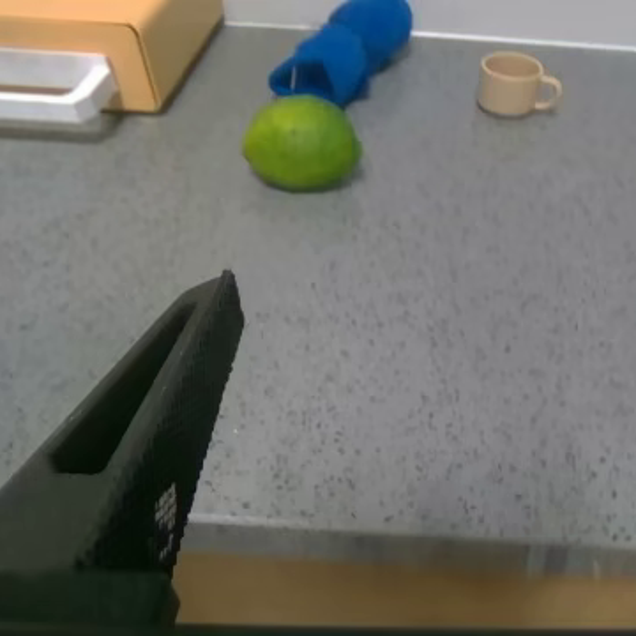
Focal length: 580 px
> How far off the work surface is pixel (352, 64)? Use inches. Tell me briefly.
It's 1.4 inches up.
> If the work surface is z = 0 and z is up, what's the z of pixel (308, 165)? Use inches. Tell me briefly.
Its height is 1.1 inches.
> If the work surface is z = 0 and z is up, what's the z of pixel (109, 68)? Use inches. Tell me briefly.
It's 1.8 inches up.
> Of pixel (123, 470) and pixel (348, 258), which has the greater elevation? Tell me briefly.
Pixel (123, 470) is higher.
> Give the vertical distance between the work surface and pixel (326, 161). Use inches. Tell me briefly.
It's 1.2 inches up.
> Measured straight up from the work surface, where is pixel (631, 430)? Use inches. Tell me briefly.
Its height is 0.0 inches.
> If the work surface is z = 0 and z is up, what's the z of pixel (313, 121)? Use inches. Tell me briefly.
Its height is 2.1 inches.
